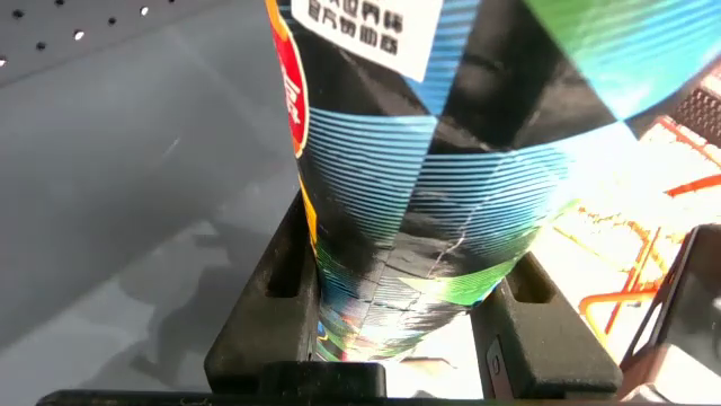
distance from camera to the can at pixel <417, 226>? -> roughly 2.5 in
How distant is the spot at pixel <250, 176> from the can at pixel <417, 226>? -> roughly 8.5 in
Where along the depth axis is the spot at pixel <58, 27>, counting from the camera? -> roughly 9.8 in
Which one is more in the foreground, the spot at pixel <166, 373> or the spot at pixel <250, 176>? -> the spot at pixel <166, 373>
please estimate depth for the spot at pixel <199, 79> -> roughly 11.2 in
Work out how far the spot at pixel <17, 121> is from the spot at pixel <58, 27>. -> roughly 2.7 in
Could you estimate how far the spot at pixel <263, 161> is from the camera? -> roughly 10.5 in
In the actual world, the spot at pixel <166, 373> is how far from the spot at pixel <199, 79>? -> roughly 8.2 in
